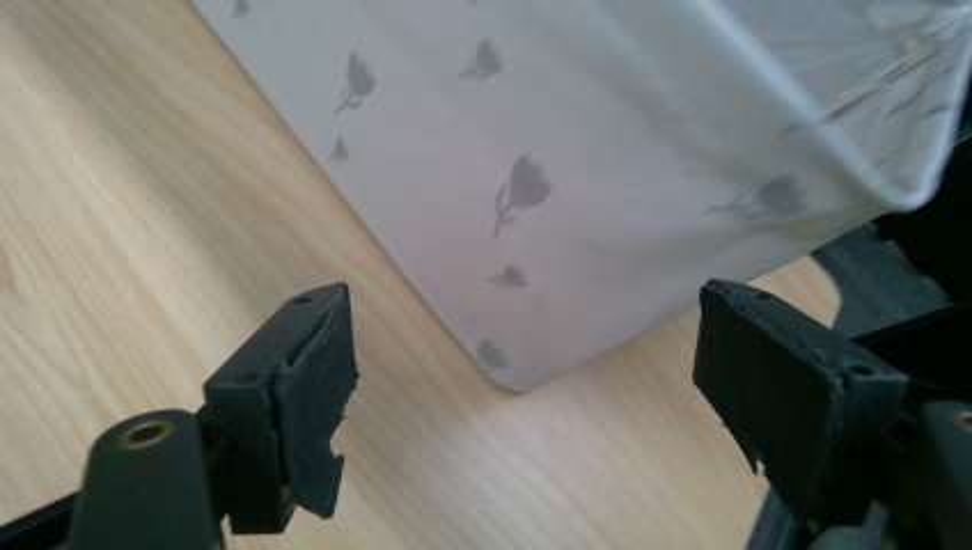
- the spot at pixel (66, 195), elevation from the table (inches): 0
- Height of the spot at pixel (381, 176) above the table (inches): 2
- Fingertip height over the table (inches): 6
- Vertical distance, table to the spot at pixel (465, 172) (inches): 4
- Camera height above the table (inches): 10
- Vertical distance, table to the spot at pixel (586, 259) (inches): 4
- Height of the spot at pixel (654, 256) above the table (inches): 5
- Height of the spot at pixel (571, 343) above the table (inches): 3
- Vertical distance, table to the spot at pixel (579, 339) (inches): 3
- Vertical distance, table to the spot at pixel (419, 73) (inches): 4
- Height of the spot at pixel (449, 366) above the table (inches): 0
